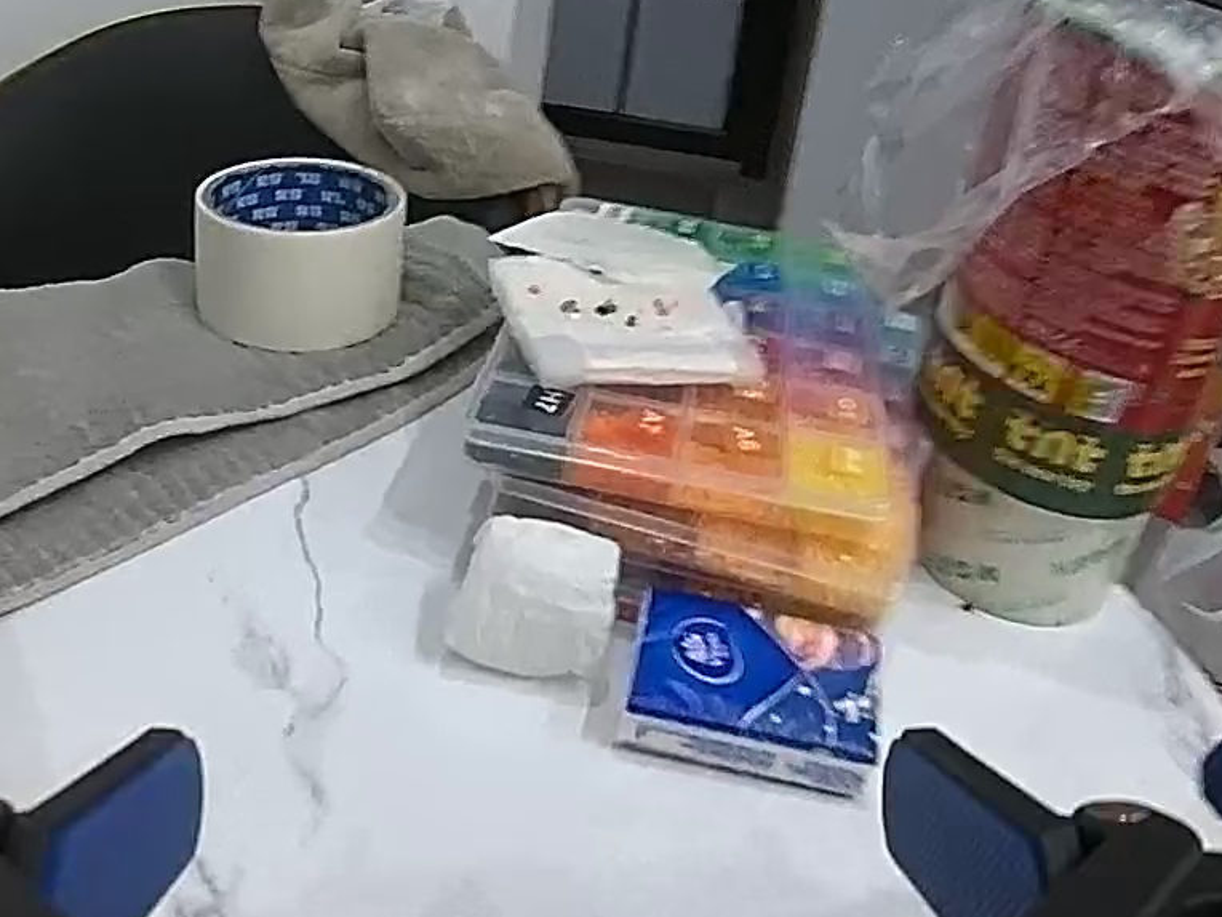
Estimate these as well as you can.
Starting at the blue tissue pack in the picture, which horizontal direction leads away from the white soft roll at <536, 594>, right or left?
right
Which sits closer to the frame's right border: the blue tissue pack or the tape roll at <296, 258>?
the blue tissue pack
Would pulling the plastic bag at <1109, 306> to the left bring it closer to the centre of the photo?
yes
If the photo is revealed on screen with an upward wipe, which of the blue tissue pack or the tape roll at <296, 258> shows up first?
the blue tissue pack
